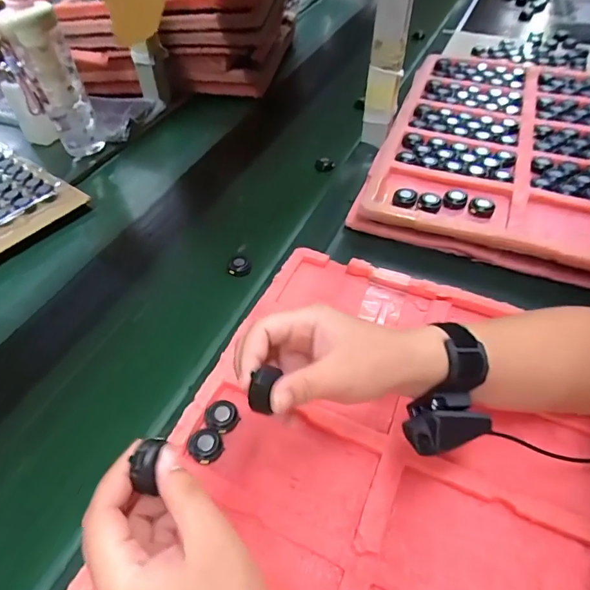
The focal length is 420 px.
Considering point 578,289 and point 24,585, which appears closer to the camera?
point 24,585

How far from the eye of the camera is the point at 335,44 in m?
1.046

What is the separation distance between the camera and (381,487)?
34.6 cm

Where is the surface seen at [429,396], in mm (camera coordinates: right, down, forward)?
(99, 76, 317)

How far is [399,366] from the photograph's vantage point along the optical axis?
28.4 centimetres

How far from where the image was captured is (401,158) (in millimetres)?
633

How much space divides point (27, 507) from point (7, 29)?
658mm

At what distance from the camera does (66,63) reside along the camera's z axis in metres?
0.680

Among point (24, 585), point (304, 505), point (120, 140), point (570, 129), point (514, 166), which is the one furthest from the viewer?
point (120, 140)

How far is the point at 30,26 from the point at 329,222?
0.520m

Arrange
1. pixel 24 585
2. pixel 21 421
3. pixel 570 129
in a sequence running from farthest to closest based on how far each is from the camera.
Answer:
pixel 570 129 → pixel 21 421 → pixel 24 585

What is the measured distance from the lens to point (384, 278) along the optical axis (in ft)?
1.661

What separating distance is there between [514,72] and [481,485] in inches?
30.69

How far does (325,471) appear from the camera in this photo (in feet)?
1.198

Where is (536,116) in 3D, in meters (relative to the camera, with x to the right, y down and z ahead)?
(0.386, -0.284, 0.729)

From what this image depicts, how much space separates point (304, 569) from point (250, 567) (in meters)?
0.138

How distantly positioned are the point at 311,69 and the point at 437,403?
91.3cm

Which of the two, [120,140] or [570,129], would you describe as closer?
[570,129]

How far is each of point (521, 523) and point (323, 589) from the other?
0.559 ft

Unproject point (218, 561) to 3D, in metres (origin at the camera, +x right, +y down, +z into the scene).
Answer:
(-0.037, 0.129, 0.194)

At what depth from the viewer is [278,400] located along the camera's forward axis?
0.786 ft

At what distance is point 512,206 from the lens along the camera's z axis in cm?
56.2

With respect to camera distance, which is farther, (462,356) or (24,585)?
(24,585)
